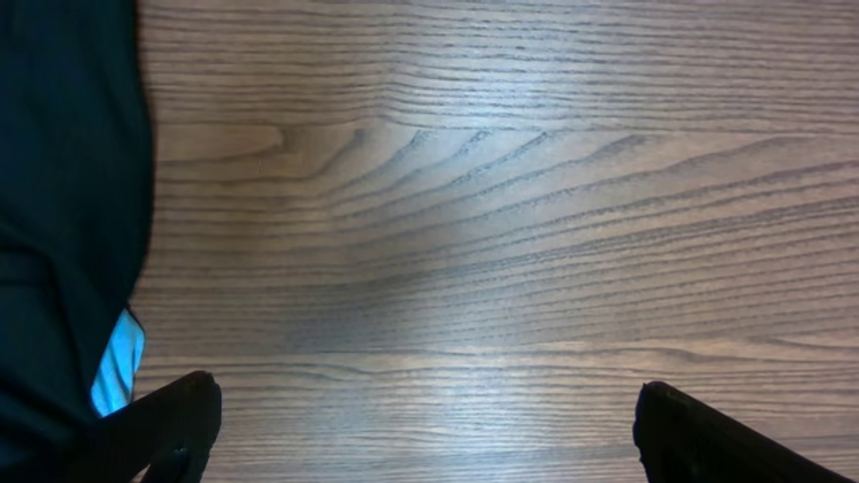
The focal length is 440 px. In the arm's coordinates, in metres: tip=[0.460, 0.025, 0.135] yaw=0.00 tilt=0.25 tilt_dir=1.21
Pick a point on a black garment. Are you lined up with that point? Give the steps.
Black garment: at (61, 201)
Going straight down, the gripper lands at: (404, 248)
Gap right in the image ≈ -0.156 m
Gap up in the image ≈ 0.027 m
Image right, in the arm's axes = (cos(yaw), sin(yaw)) = (cos(0.00), sin(0.00)) = (1.000, 0.000)
Image up, in the arm's axes = (-sin(yaw), cos(yaw)) = (0.000, 1.000)
Move = gap right * image right + gap up * image up = -0.156 * (1.000, 0.000) + 0.027 * (0.000, 1.000) = (-0.156, 0.027) m
Target = tip + move = (0.460, 0.025) + (-0.156, 0.027) = (0.304, 0.052) m
Length of the move = sqrt((-0.156)^2 + 0.027^2) = 0.158 m
Lined up (within 0.02 m)? 0.158 >= 0.02, so no
